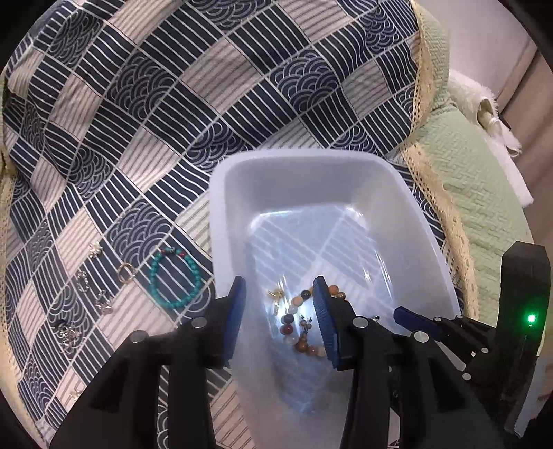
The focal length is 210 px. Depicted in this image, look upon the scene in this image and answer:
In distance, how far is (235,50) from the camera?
0.18 m

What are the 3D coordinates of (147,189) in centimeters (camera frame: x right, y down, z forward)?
(-16.6, -5.1, 23.7)

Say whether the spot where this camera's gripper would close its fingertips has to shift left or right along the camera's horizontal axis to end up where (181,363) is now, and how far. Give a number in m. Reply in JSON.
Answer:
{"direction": "left", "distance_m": 0.030}

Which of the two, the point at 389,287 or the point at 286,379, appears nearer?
the point at 286,379

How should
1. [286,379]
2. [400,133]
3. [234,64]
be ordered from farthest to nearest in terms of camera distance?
[400,133]
[234,64]
[286,379]

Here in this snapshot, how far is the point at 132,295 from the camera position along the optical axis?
0.18 m

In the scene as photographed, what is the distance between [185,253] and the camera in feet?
0.68

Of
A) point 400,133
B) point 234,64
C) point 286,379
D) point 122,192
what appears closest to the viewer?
point 286,379

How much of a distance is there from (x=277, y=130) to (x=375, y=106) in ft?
0.54

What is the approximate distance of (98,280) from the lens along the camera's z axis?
0.572 ft

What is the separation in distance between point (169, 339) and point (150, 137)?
10.32 inches

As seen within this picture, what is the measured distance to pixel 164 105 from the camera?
0.671ft

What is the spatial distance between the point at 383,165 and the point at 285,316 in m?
0.20

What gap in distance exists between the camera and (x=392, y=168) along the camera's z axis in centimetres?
22.3

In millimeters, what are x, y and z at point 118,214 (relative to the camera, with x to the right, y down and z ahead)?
(-200, -19, 215)

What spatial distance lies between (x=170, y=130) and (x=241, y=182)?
13.9 centimetres

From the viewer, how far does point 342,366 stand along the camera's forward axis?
0.06 metres

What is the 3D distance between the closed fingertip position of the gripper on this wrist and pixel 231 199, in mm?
89

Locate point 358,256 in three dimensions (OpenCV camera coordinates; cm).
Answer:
(9.9, 3.2, 23.8)

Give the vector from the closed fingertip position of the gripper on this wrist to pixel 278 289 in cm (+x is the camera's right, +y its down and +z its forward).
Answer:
(0.3, 2.5, 7.6)

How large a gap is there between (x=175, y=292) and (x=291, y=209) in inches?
6.28

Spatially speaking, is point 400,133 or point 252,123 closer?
point 252,123

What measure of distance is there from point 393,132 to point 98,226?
449 mm

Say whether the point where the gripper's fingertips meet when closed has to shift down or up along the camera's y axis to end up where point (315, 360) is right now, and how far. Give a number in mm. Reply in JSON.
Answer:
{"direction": "down", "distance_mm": 93}

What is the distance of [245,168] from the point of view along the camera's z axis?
0.20m

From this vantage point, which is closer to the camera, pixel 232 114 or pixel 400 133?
pixel 232 114

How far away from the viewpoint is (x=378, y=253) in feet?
0.80
